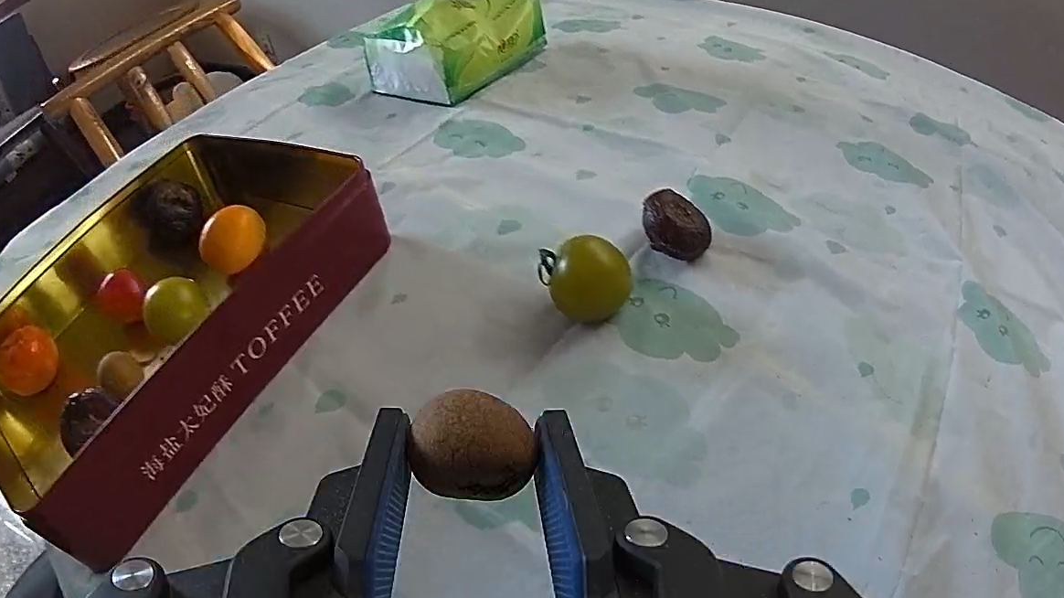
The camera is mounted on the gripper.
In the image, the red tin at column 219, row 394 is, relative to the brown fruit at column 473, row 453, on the left.
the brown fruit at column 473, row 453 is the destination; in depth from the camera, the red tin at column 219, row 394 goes closer
